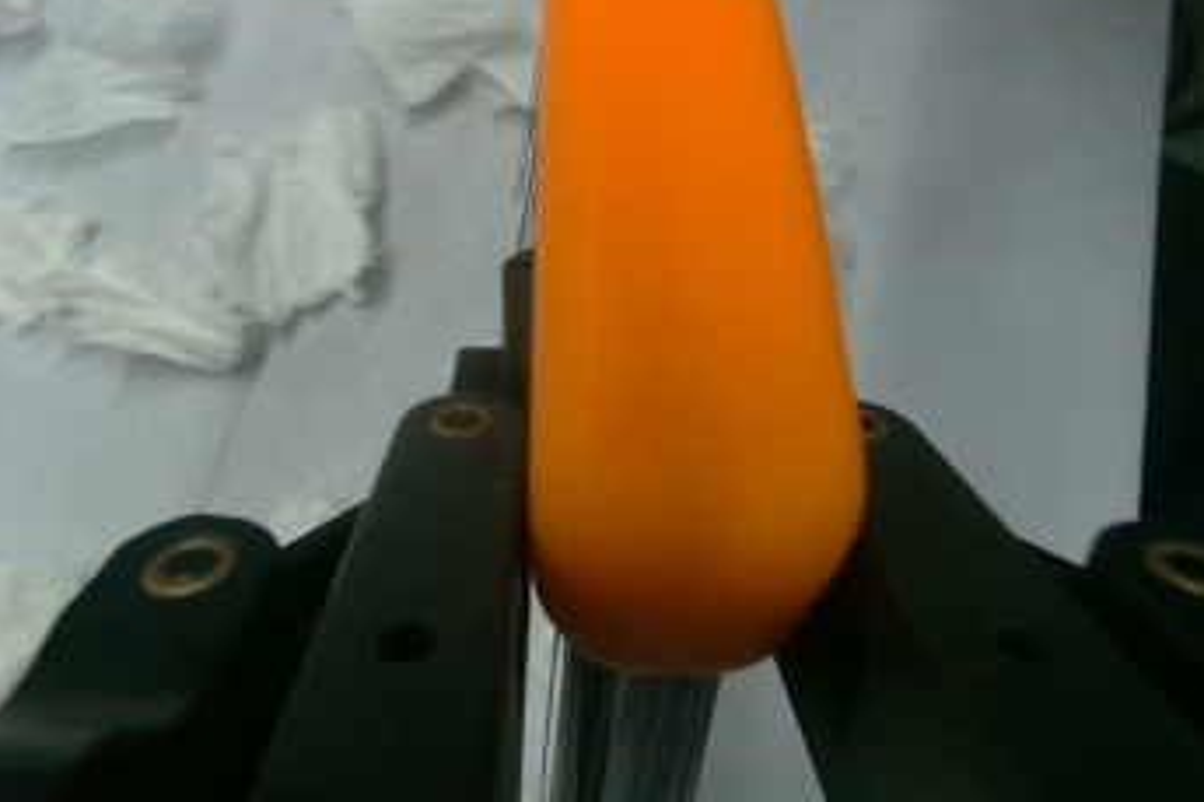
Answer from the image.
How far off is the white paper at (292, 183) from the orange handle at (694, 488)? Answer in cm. Approximately 15.5 cm.
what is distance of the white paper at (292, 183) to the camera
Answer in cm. Approximately 18.2 cm.
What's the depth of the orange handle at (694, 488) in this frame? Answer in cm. Approximately 5.9 cm.
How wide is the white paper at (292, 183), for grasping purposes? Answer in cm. Approximately 4.0 cm.
